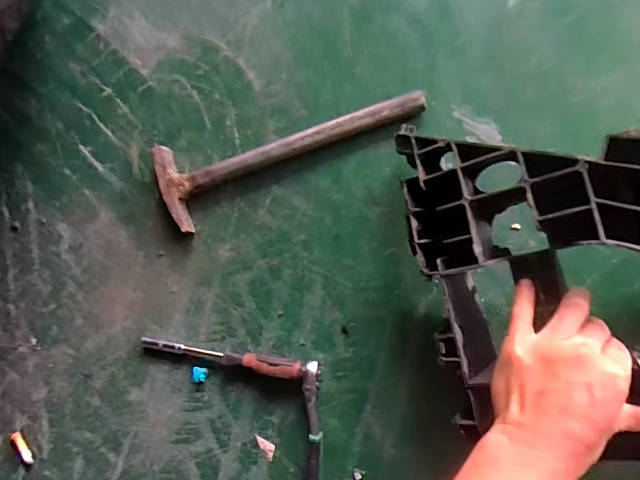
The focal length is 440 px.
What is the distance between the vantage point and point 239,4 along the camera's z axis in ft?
1.607

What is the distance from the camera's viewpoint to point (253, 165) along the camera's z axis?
0.470 m

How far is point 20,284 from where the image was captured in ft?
1.742

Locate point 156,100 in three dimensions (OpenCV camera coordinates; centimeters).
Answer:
(-18.3, -15.8, 50.8)

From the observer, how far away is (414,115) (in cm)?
46.2

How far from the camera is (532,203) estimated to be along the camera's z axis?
328 millimetres

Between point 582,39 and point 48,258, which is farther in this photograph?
point 48,258

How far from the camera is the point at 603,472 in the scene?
447mm

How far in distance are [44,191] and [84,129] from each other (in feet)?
0.280

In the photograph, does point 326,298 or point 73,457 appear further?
point 73,457

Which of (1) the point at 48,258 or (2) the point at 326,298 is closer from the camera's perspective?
(2) the point at 326,298

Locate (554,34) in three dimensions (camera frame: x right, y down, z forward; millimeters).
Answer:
(240, -210, 434)

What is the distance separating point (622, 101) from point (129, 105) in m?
0.528

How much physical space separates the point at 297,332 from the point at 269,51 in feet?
1.013

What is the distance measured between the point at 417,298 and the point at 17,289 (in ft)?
1.515

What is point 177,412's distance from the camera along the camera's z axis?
1.673 feet

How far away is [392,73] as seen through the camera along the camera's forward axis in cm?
46.7

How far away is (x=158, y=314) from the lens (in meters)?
0.515

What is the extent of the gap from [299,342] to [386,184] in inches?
7.74

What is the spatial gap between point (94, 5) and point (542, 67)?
49.9cm

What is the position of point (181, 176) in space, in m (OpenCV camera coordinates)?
(-0.149, -0.069, 0.486)
